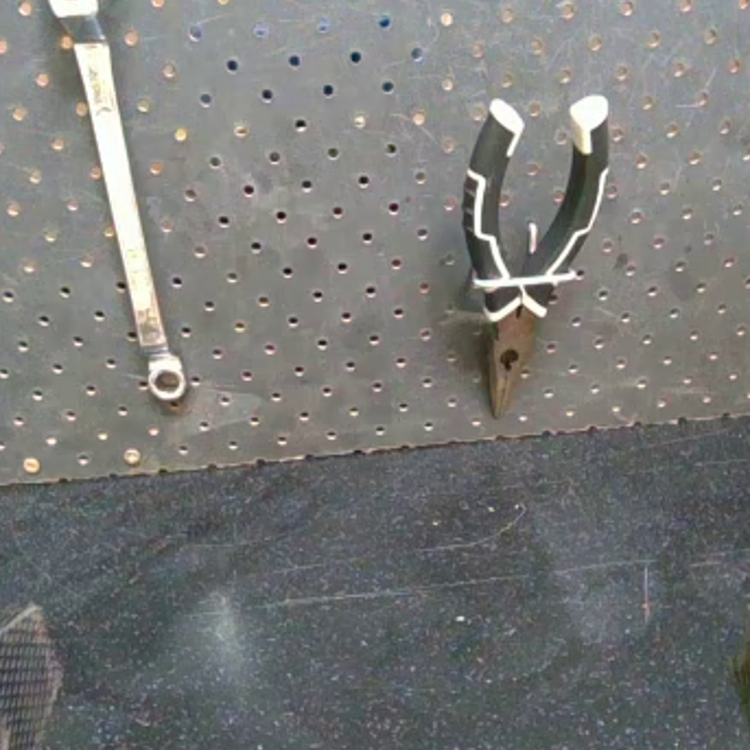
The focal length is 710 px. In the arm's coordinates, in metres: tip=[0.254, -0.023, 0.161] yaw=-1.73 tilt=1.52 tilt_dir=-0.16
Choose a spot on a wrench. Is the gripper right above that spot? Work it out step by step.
Wrench: pixel (119, 186)
Going straight down, the gripper lands: below the picture
Error right in the picture ≈ -0.126 m
Error up in the picture ≈ 0.234 m
Picture right, in the arm's axes = (cos(yaw), sin(yaw)) = (cos(-1.73), sin(-1.73)) = (-0.159, -0.987)
Picture up, in the arm's axes = (-sin(yaw), cos(yaw)) = (0.987, -0.159)
Move = error right × picture right + error up × picture up = -0.126 × (-0.159, -0.987) + 0.234 × (0.987, -0.159) = (0.251, 0.087) m
New position = tip + move = (0.254, -0.023) + (0.251, 0.087) = (0.505, 0.064) m
Distance to move = √(0.251² + 0.087²) = 0.266 m
Lined up (within 0.02 m)? 0.266 ≥ 0.02, so no
